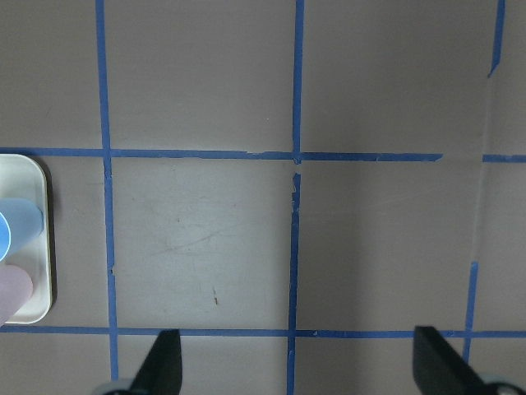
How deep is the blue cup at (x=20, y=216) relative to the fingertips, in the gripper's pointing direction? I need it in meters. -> 0.286 meters
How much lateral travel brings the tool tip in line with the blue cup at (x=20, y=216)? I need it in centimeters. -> 30.1 centimeters left
